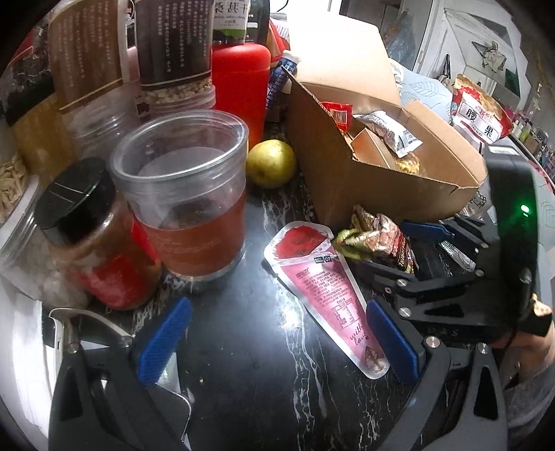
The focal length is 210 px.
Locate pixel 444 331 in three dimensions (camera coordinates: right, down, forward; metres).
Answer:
(0.102, 0.059, 0.089)

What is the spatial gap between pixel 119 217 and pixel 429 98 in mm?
937

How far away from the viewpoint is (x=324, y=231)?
207 millimetres

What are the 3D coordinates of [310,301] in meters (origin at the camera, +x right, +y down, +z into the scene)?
(0.027, 0.053, 0.163)

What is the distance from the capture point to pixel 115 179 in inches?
3.36

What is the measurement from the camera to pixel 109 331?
4.85 inches

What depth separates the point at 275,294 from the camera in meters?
0.170

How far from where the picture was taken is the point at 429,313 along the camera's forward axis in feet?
0.325

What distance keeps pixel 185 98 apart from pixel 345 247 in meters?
0.165

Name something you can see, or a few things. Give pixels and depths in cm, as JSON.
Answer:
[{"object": "table", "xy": [249, 347], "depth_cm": 14.2}, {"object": "pink pouch", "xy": [329, 295], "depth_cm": 16.4}]

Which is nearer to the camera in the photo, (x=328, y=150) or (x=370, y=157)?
(x=328, y=150)

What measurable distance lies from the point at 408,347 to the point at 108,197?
16.2cm

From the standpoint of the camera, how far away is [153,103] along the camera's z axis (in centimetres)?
11.2

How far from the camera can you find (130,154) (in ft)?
0.341

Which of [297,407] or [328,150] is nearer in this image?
[297,407]

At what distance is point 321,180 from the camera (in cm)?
20.5

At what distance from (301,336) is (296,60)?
36.3cm

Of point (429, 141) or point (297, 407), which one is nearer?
point (297, 407)
